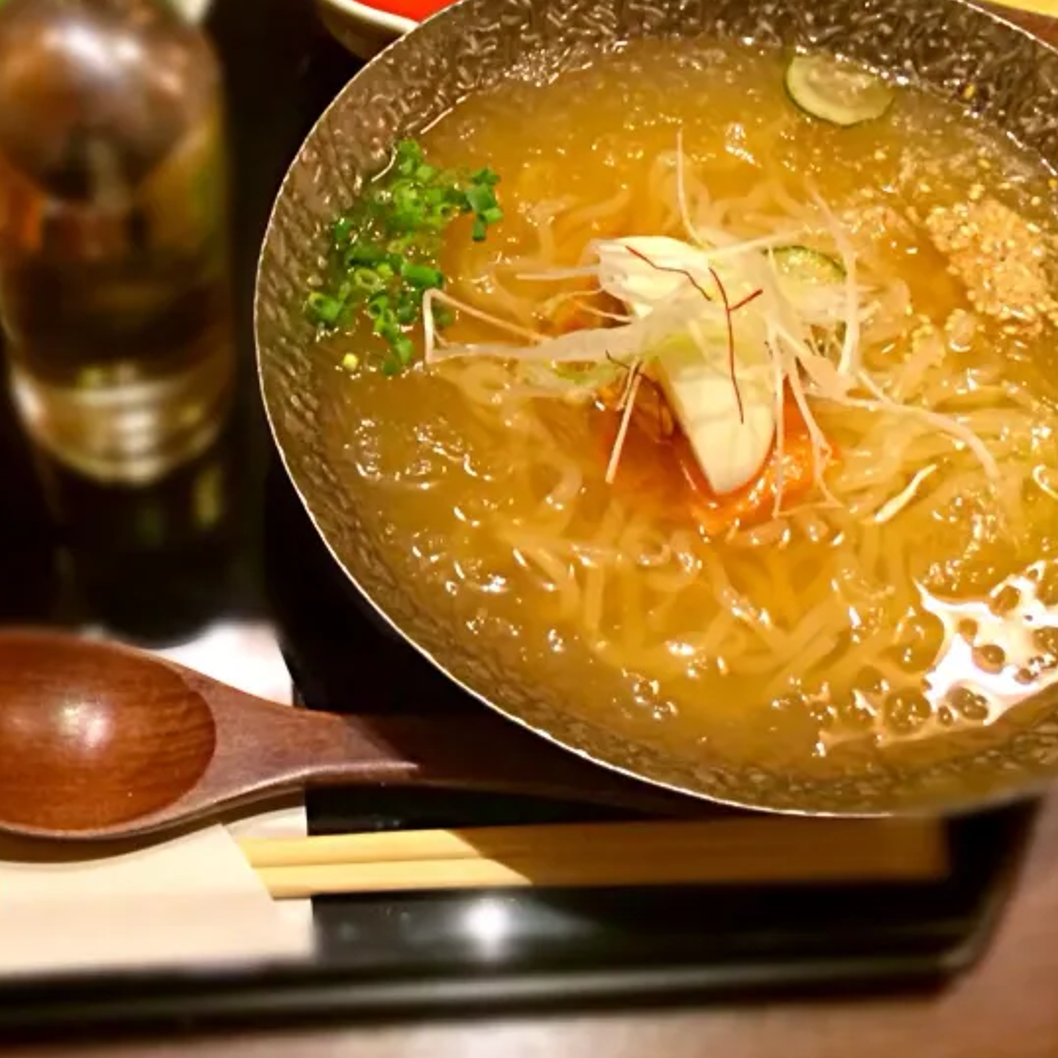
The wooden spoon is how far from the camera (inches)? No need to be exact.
12 in

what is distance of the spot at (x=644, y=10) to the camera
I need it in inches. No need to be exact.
15 in

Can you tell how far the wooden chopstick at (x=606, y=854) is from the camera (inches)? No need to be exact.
12 in

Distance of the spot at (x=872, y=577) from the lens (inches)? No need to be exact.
13 in

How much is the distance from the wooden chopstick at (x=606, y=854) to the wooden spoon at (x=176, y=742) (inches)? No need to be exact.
3 in

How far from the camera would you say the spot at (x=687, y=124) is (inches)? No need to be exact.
15 in

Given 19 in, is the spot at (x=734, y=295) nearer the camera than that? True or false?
true

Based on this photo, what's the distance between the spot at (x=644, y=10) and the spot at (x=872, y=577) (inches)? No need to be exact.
5 in

